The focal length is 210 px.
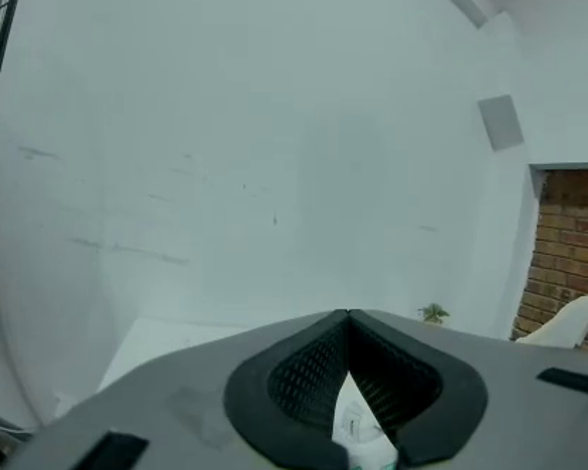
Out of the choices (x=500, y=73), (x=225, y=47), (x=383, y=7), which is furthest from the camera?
(x=500, y=73)

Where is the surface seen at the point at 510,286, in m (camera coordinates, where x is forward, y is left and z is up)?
(0.561, -0.796, -0.232)

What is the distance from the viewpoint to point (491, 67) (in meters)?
0.47

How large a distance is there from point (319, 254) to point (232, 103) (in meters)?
0.37

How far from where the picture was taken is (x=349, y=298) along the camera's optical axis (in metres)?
0.53

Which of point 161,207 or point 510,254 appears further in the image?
point 510,254

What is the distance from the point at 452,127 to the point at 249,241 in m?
0.71

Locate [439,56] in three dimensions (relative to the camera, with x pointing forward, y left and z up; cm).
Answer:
(47.1, -46.9, 61.0)

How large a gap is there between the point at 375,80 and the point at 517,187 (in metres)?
0.67

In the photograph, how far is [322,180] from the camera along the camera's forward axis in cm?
45.6

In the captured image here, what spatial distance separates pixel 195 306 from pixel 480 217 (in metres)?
0.96

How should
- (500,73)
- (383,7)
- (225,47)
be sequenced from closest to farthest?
(225,47)
(383,7)
(500,73)

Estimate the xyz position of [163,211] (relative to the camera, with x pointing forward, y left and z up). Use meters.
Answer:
(0.386, 0.245, 0.038)

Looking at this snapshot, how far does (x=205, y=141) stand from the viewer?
1.251 feet

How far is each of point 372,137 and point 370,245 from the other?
0.903ft

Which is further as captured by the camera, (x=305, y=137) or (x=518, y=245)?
(x=518, y=245)

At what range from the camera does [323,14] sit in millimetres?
370

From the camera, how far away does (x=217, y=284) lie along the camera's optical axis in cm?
43.9

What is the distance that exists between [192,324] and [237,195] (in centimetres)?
28.0

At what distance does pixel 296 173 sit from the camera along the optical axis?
1.440ft

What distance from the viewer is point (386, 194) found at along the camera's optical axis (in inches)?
19.97

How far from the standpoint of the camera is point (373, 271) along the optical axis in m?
0.54

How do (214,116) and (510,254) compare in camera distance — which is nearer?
(214,116)
